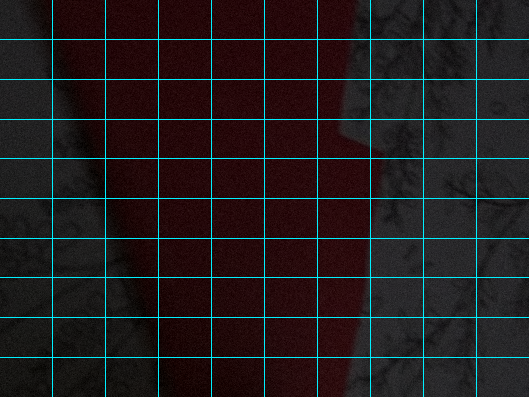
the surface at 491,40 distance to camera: 12.6 centimeters
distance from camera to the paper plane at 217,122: 8.3 centimeters
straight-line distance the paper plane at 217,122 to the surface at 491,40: 6.9 centimeters
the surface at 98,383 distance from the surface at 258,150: 3.6 centimeters
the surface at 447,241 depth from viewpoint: 12.0 centimeters
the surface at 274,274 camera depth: 9.1 centimeters
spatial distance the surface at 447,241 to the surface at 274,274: 4.4 centimeters
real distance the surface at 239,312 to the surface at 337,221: 2.2 centimeters
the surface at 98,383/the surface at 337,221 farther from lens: the surface at 337,221
